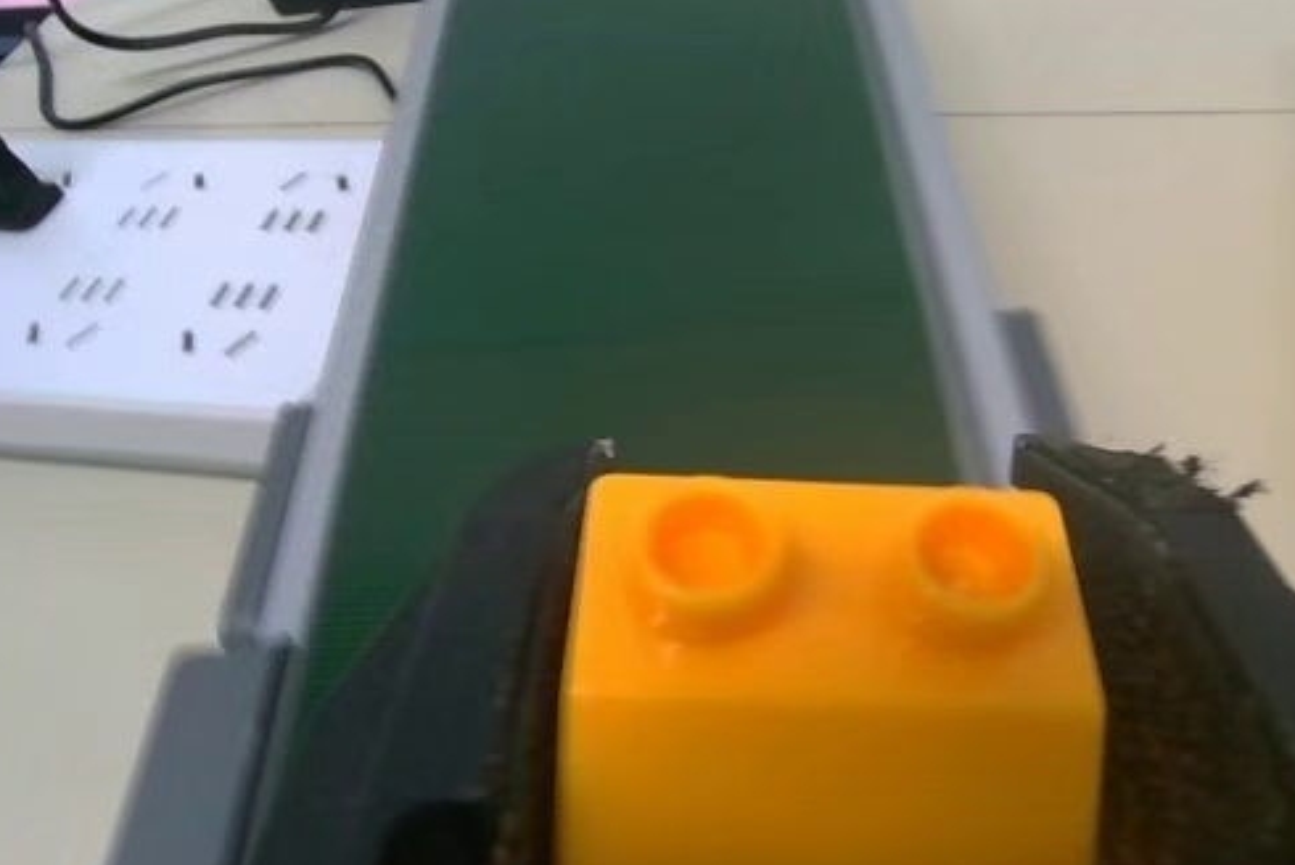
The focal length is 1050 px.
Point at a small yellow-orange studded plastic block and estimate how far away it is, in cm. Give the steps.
Pixel: (828, 757)
Edge pixels: (558, 740), (1103, 740)
Span in the image = 1103 − 558 = 545 px
Real span ≈ 3.4 cm
Distance = focal length × real span / span in the image = 1050 × 3.4 / 545 = 6.6 cm
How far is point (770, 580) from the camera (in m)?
0.066
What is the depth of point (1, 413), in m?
0.240
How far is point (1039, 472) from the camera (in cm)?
8.9
